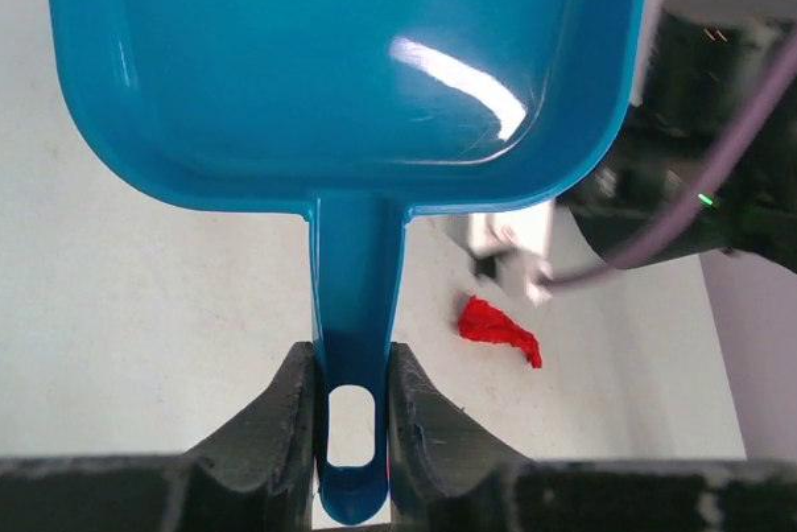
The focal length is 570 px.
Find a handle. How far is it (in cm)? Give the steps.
Position in the image: (356, 222)
Edge pixels: (358, 196), (358, 522)
Apparent size = 522 - 196 = 326 px
Physical size: about 7.3 cm
Depth = focal length * physical size / apparent size = 570 * 7.3 / 326 = 12.8 cm
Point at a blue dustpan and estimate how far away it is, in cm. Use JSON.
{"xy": [349, 99], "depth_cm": 12.8}
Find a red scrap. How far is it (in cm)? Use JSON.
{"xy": [484, 326], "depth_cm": 53.0}
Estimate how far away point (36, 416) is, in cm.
31.3
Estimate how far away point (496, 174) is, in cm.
12.9
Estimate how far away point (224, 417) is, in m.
0.378
